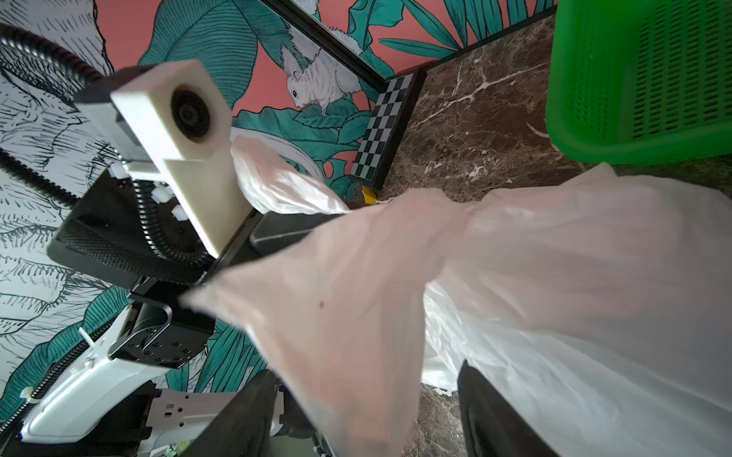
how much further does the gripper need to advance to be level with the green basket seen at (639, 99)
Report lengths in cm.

26 centimetres

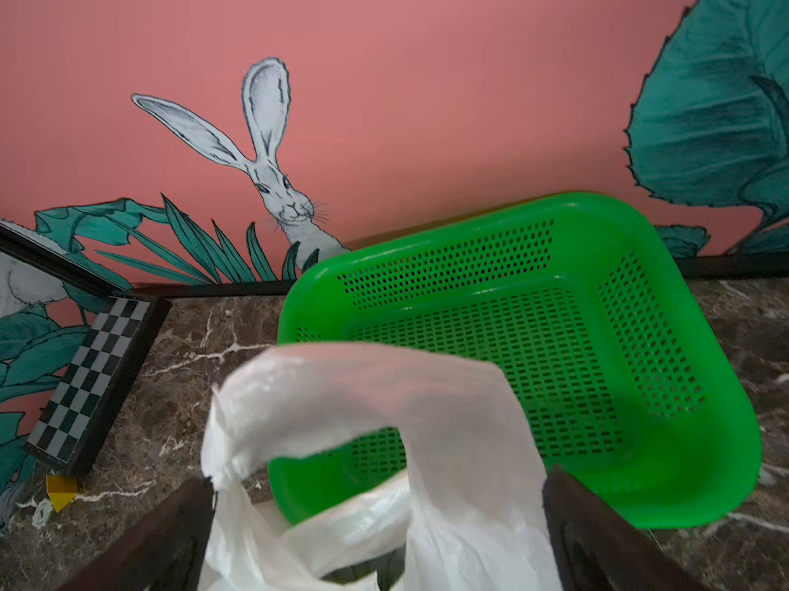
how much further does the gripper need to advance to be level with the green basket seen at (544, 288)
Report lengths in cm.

30 centimetres

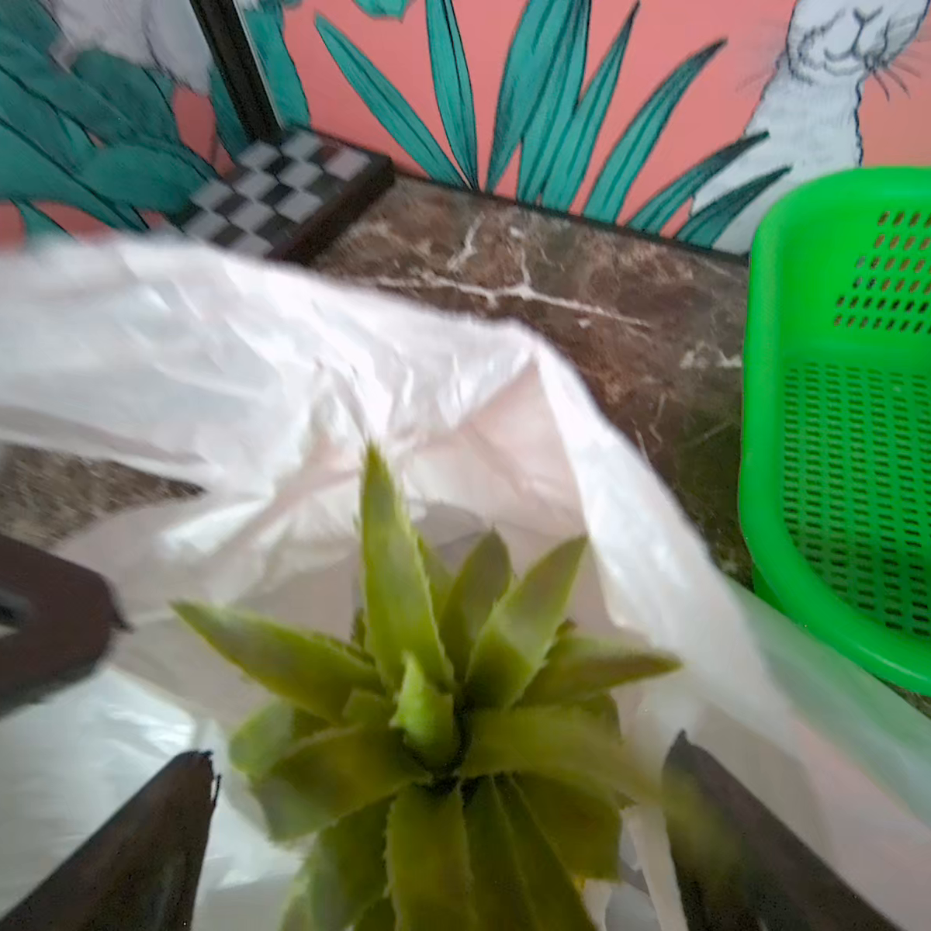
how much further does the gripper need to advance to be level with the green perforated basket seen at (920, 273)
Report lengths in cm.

27 centimetres

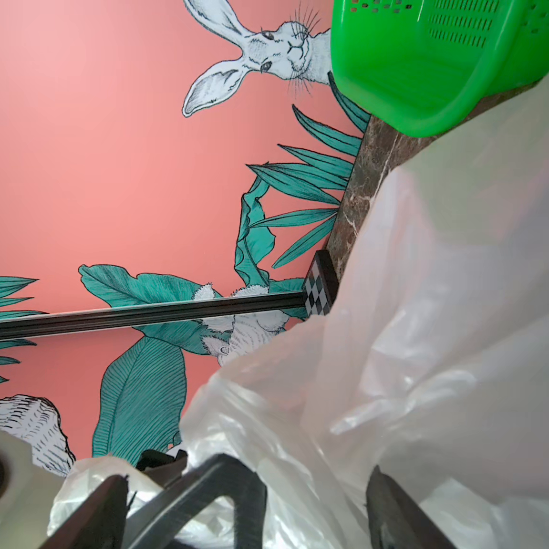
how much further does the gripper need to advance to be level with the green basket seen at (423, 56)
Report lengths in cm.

37 centimetres

